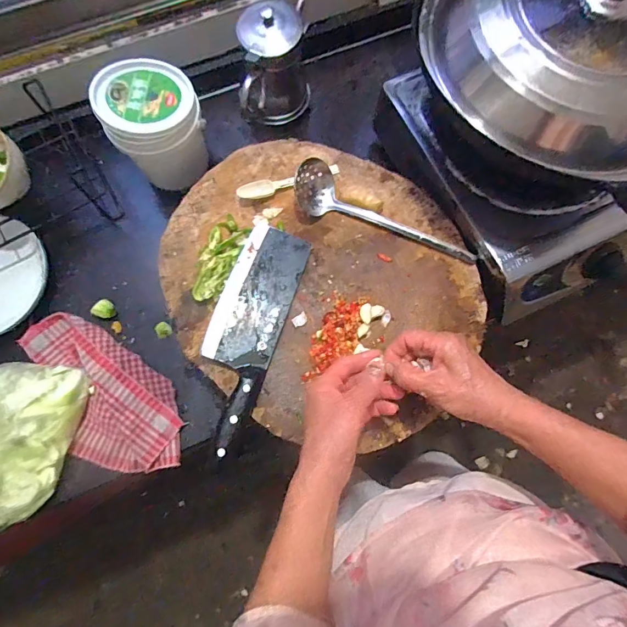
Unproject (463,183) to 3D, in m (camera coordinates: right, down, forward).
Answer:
(0.192, -0.167, 0.526)

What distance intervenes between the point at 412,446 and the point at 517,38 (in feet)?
3.508

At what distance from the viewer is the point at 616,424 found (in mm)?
1254

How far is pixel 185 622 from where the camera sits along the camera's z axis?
1174mm

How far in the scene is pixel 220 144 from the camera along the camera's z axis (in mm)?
651

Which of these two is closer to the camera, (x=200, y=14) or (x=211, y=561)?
(x=200, y=14)

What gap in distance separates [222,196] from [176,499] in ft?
3.334

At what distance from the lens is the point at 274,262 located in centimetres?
51.8

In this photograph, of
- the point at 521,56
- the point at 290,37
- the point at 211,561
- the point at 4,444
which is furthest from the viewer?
the point at 211,561

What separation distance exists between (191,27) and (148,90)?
13.3 centimetres

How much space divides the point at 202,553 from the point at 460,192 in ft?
3.990

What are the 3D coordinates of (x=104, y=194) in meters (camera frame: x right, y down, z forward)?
(-0.321, -0.182, 0.629)

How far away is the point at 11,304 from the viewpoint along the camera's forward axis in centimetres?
58.4

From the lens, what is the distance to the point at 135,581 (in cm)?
115.3

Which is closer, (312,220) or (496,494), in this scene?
(496,494)

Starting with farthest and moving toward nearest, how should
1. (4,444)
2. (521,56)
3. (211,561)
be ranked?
(211,561) → (4,444) → (521,56)

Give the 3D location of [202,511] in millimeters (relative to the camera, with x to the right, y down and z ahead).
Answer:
(-338, 604, 1252)

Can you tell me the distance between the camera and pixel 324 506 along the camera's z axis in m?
0.345

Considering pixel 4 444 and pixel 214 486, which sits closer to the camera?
pixel 4 444

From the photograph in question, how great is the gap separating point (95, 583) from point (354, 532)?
1.076 meters

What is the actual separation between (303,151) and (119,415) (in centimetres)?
43.1

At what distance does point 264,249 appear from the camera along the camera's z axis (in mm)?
519

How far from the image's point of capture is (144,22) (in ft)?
1.935
